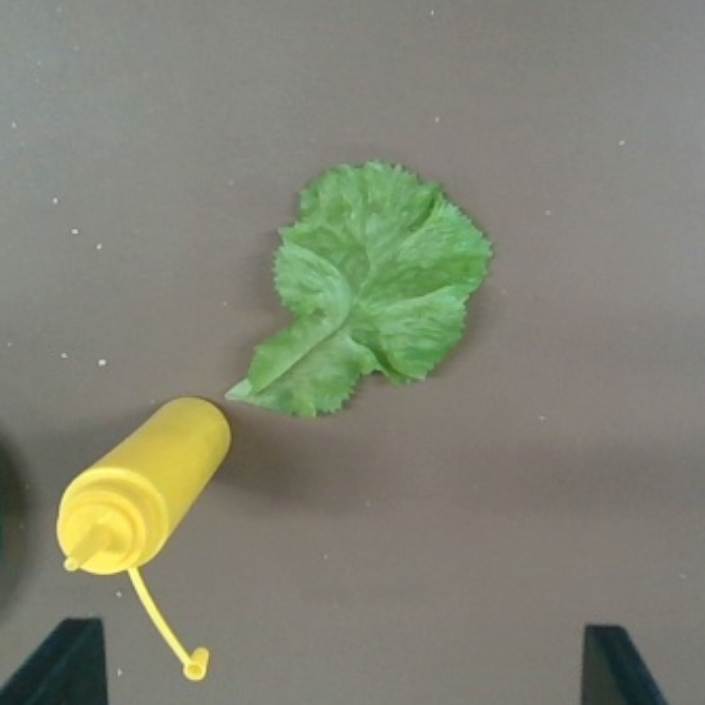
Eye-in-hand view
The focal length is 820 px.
**Question:** What's the camera's distance to the green lettuce leaf?
A: 10.6 centimetres B: 45.9 centimetres C: 22.0 centimetres
**Answer:** B

**Question:** What distance along the pointing axis separates the jaws from the yellow squeeze bottle?
A: 8.1 centimetres B: 17.2 centimetres C: 3.8 centimetres D: 36.5 centimetres
**Answer:** B

**Question:** In order to align with the yellow squeeze bottle, should the arm translate left or right?
A: right B: left
**Answer:** B

**Question:** How far vertically does the green lettuce leaf sit from the gripper's forward line, in the gripper's own frame?
A: down by 7.1 centimetres B: up by 7.1 centimetres
**Answer:** B

